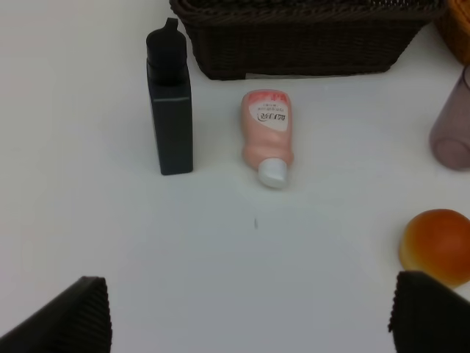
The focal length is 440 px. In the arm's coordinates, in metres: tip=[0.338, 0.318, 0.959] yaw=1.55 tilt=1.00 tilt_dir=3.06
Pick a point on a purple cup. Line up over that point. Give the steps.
Purple cup: at (452, 121)
Where the gripper would land: below the picture
Gap right in the picture ≈ 0.233 m
Gap up in the picture ≈ 0.254 m
Picture right, in the arm's axes = (cos(yaw), sin(yaw)) = (cos(1.55), sin(1.55)) = (0.021, 1.000)
Picture up, in the arm's axes = (-sin(yaw), cos(yaw)) = (-1.000, 0.021)
Move = gap right × picture right + gap up × picture up = 0.233 × (0.021, 1.000) + 0.254 × (-1.000, 0.021) = (-0.249, 0.238) m
Goal = tip + move = (0.338, 0.318) + (-0.249, 0.238) = (0.089, 0.556) m
Length of the move = √((-0.249)² + 0.238²) = 0.344 m
Lined up already (within 0.02 m)? 0.344 ≥ 0.02, so no
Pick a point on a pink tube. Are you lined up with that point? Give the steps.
Pink tube: at (268, 135)
Where the gripper would land: below the picture
Gap right in the picture ≈ 0.050 m
Gap up in the picture ≈ 0.242 m
Picture right, in the arm's axes = (cos(yaw), sin(yaw)) = (cos(1.55), sin(1.55)) = (0.021, 1.000)
Picture up, in the arm's axes = (-sin(yaw), cos(yaw)) = (-1.000, 0.021)
Move = gap right × picture right + gap up × picture up = 0.050 × (0.021, 1.000) + 0.242 × (-1.000, 0.021) = (-0.241, 0.055) m
Goal = tip + move = (0.338, 0.318) + (-0.241, 0.055) = (0.097, 0.373) m
Length of the move = √((-0.241)² + 0.055²) = 0.247 m
Lined up (within 0.02 m)? 0.247 ≥ 0.02, so no
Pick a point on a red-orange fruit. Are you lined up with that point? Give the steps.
Red-orange fruit: at (437, 246)
Where the gripper would land: below the picture
Gap right in the picture ≈ 0.177 m
Gap up in the picture ≈ 0.113 m
Picture right, in the arm's axes = (cos(yaw), sin(yaw)) = (cos(1.55), sin(1.55)) = (0.021, 1.000)
Picture up, in the arm's axes = (-sin(yaw), cos(yaw)) = (-1.000, 0.021)
Move = gap right × picture right + gap up × picture up = 0.177 × (0.021, 1.000) + 0.113 × (-1.000, 0.021) = (-0.109, 0.179) m
Goal = tip + move = (0.338, 0.318) + (-0.109, 0.179) = (0.229, 0.497) m
Length of the move = √((-0.109)² + 0.179²) = 0.210 m
Lined up (within 0.02 m)? 0.210 ≥ 0.02, so no
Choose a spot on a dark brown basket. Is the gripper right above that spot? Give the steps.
Dark brown basket: at (308, 44)
Where the gripper would land: below the picture
Gap right in the picture ≈ 0.097 m
Gap up in the picture ≈ 0.355 m
Picture right, in the arm's axes = (cos(yaw), sin(yaw)) = (cos(1.55), sin(1.55)) = (0.021, 1.000)
Picture up, in the arm's axes = (-sin(yaw), cos(yaw)) = (-1.000, 0.021)
Move = gap right × picture right + gap up × picture up = 0.097 × (0.021, 1.000) + 0.355 × (-1.000, 0.021) = (-0.353, 0.104) m
Goal = tip + move = (0.338, 0.318) + (-0.353, 0.104) = (-0.015, 0.422) m
Length of the move = √((-0.353)² + 0.104²) = 0.368 m
Lined up (within 0.02 m)? 0.368 ≥ 0.02, so no
